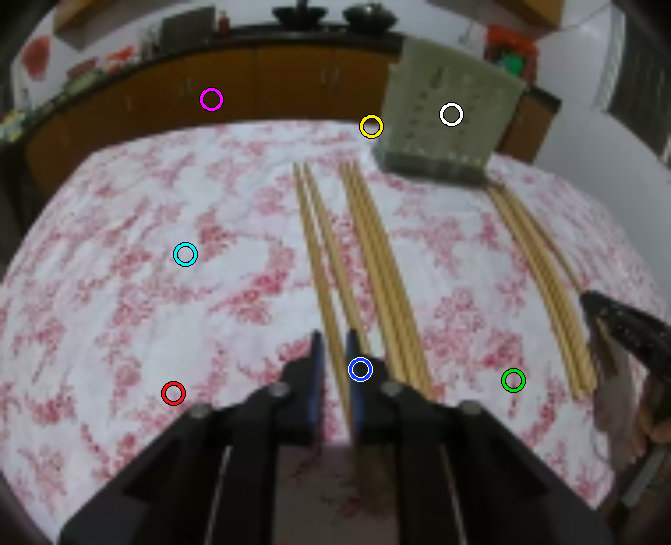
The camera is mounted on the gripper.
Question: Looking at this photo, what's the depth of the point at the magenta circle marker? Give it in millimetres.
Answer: ~1035 mm

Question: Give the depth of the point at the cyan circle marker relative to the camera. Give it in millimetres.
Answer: ~160 mm

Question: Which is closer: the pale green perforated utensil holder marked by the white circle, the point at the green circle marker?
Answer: the point at the green circle marker

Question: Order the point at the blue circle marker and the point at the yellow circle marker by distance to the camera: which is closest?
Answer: the point at the blue circle marker

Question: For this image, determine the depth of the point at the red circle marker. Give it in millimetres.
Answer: ~104 mm

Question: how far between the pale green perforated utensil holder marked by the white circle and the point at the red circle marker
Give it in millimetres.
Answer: ~302 mm

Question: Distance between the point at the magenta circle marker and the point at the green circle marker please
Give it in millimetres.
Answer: ~1544 mm

